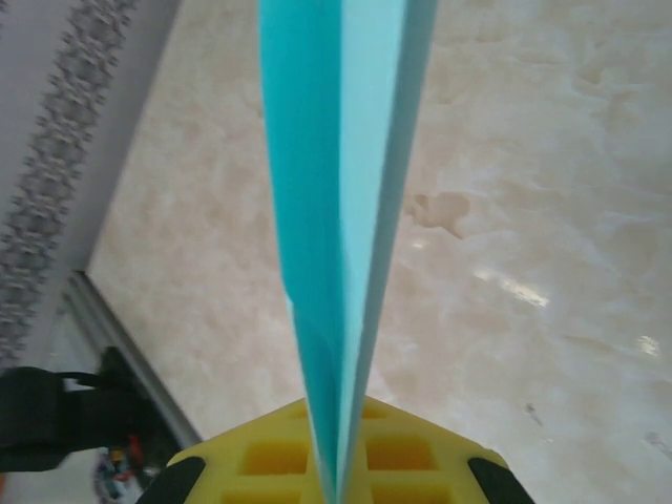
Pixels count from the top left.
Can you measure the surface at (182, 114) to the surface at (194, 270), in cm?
21.0 cm
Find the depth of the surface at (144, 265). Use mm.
512 mm
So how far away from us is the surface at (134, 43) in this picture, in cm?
59.4 cm
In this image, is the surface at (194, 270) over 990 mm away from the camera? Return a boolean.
false
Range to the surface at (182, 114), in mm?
513 mm
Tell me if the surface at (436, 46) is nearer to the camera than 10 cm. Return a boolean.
false
